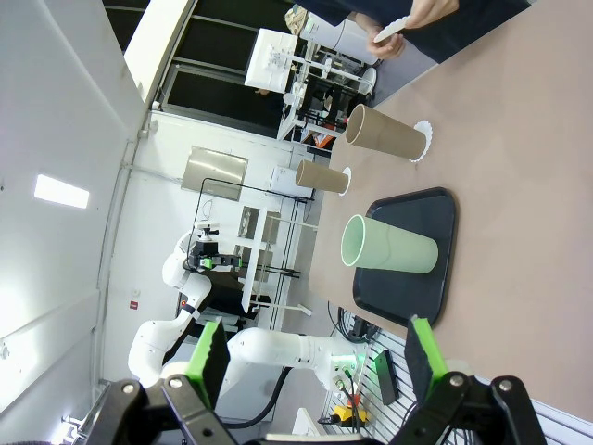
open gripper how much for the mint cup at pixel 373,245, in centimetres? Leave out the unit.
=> 7.3
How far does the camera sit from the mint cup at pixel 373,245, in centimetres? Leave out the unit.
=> 51.0
